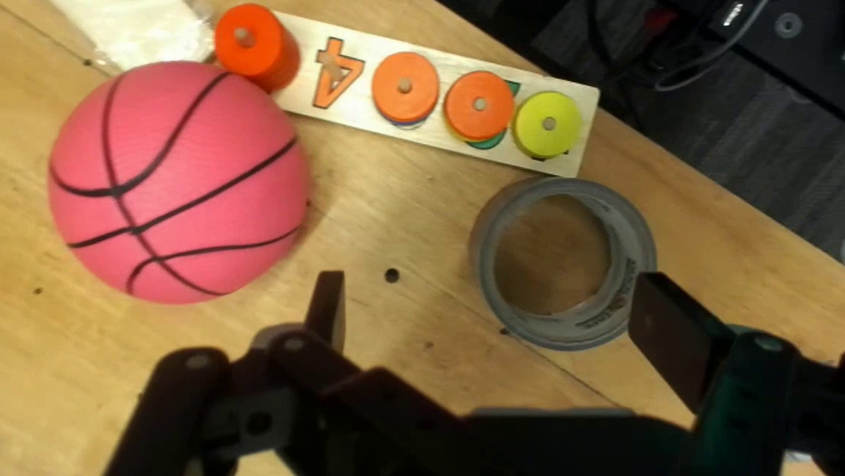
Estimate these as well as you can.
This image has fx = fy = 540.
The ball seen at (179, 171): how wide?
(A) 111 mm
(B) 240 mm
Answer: A
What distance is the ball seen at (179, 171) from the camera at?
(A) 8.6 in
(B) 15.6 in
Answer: A
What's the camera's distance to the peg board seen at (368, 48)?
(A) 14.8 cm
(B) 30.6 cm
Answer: B
